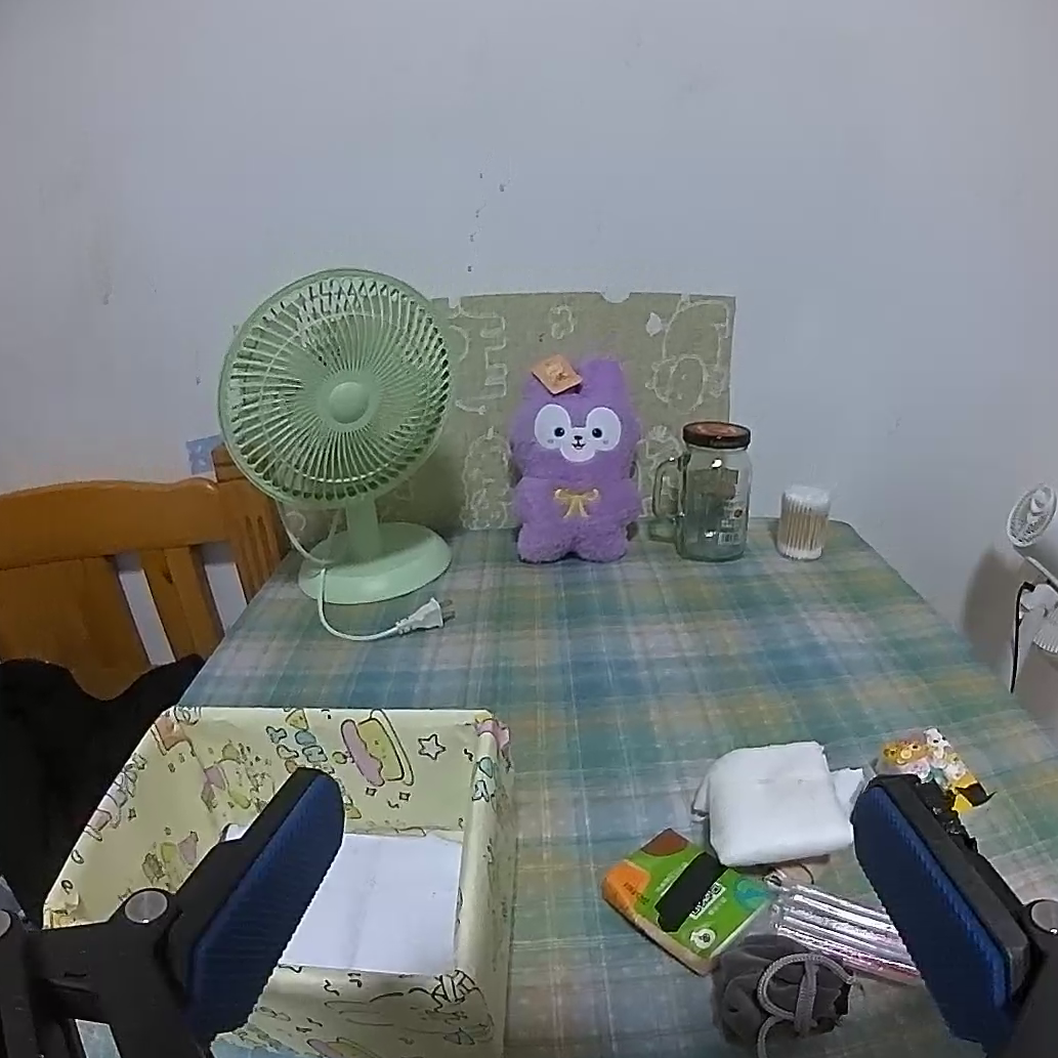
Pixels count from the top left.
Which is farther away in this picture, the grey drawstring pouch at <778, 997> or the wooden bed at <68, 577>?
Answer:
The farther one is the wooden bed.
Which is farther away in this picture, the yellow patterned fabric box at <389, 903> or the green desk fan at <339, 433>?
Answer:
The farther one is the green desk fan.
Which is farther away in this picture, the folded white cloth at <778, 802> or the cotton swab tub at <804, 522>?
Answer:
The farther one is the cotton swab tub.
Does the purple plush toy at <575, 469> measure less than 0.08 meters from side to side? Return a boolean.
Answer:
False
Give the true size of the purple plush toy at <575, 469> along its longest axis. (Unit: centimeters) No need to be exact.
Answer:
19 centimeters, roughly.
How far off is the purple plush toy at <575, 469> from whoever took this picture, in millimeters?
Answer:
Depth: 651 millimeters.
